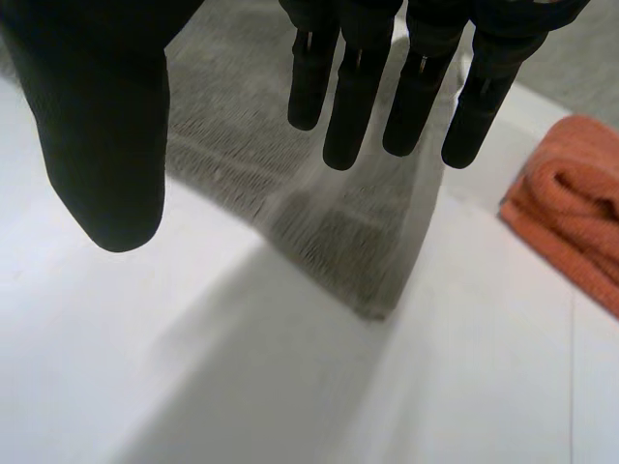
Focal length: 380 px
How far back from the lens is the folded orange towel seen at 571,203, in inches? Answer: Around 11in.
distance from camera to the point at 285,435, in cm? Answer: Close to 17cm.
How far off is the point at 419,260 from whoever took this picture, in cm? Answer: Around 27cm.
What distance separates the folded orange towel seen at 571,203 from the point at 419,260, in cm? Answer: ~12cm
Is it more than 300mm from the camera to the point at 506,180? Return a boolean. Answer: true
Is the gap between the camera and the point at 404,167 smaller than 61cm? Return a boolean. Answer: true
